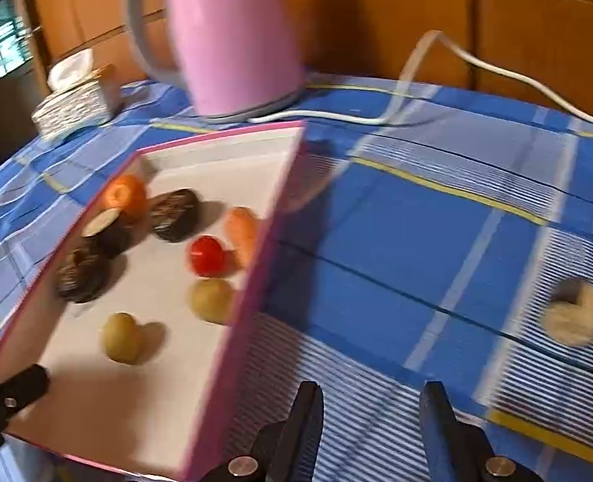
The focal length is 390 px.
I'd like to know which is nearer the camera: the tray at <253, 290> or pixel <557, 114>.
the tray at <253, 290>

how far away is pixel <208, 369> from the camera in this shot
19.3 centimeters

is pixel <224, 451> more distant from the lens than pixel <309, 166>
no

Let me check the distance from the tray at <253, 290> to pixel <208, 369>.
4.8 centimeters

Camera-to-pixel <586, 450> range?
11.9 centimeters

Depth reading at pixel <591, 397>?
13.7 centimeters

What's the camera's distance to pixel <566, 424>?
13.2 centimeters

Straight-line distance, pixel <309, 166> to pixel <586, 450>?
29.2 centimeters

